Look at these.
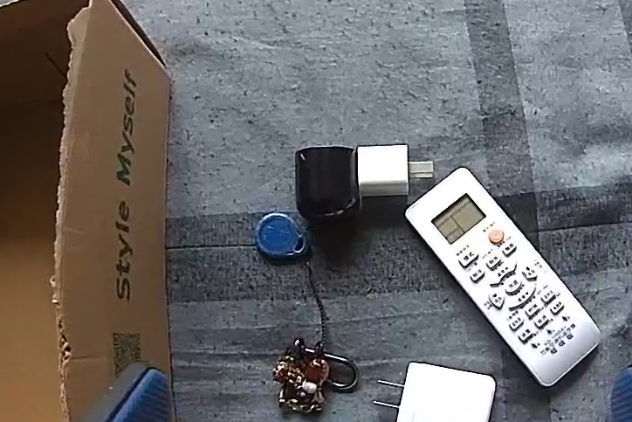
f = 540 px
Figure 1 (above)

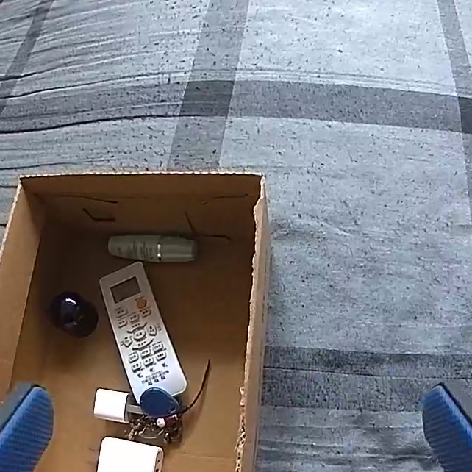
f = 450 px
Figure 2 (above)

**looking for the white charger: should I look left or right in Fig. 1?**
Right

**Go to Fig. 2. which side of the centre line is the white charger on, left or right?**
Left

